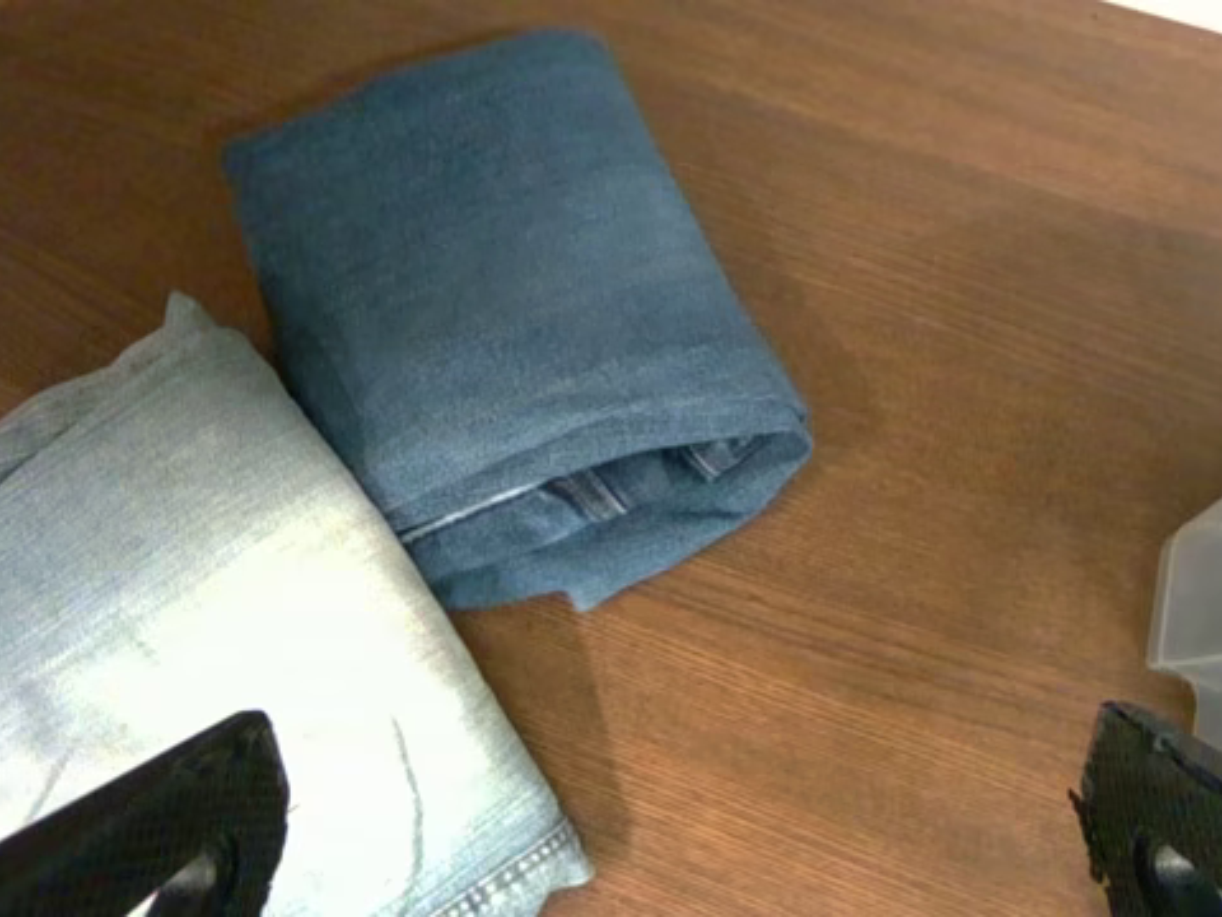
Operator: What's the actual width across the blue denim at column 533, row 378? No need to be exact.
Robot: around 17 centimetres
